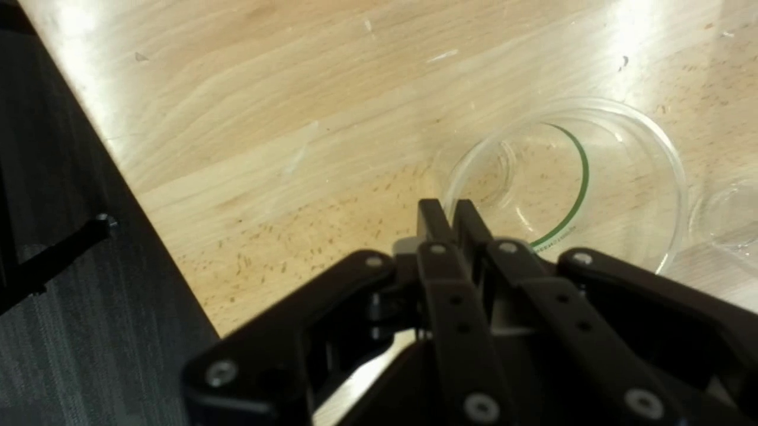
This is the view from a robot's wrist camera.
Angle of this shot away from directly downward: 15 degrees
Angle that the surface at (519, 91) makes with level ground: 0 degrees
